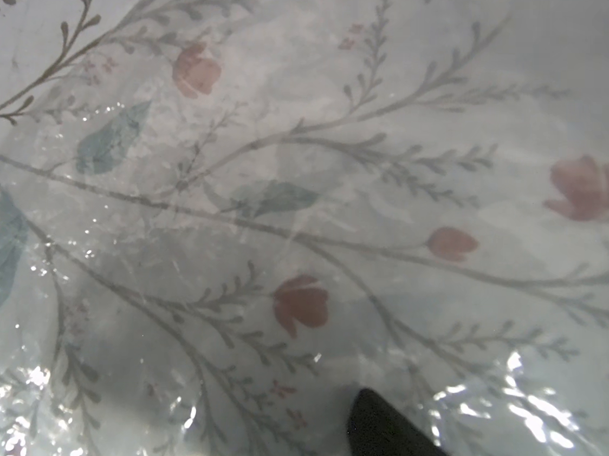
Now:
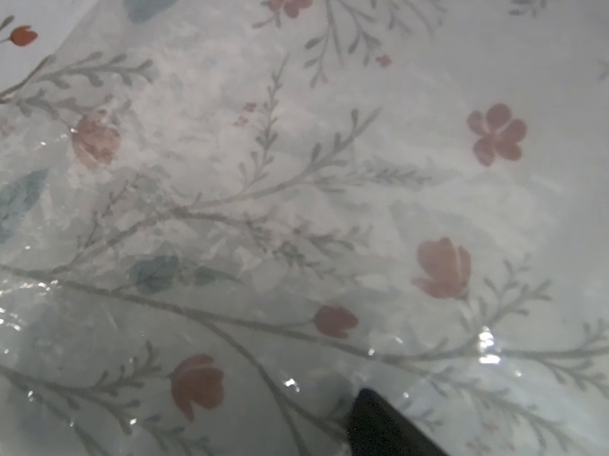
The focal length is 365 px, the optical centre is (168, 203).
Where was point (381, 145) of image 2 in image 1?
[508, 60]
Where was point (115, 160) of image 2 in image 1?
[215, 90]
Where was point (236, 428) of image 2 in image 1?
[341, 347]
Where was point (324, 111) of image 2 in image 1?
[441, 27]
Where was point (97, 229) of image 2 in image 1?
[198, 156]
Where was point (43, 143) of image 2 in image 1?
[146, 77]
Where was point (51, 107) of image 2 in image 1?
[152, 43]
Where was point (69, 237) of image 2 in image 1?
[171, 164]
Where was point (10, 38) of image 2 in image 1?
out of view
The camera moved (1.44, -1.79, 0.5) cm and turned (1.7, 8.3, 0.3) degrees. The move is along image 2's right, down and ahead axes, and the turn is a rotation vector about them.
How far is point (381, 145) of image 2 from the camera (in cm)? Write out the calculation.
Match in image 1: (508, 60)
Lens distortion: small, but non-square pixels can throw off triangulation
Depth by eye ≈ 10.6 cm
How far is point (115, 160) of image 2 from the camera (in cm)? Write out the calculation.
Match in image 1: (215, 90)
Lens distortion: small, but non-square pixels can throw off triangulation
Depth by eye ≈ 11.3 cm
